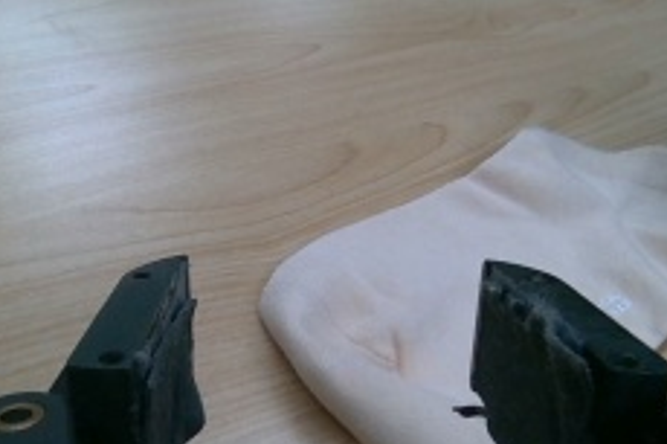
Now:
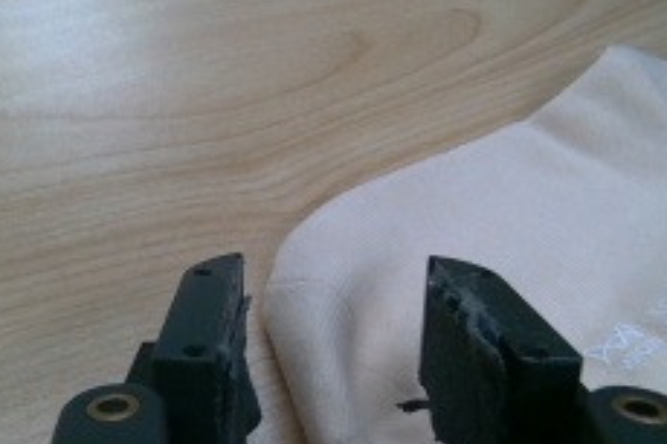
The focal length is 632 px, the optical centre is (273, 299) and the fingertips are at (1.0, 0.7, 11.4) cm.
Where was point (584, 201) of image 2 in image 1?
[512, 243]
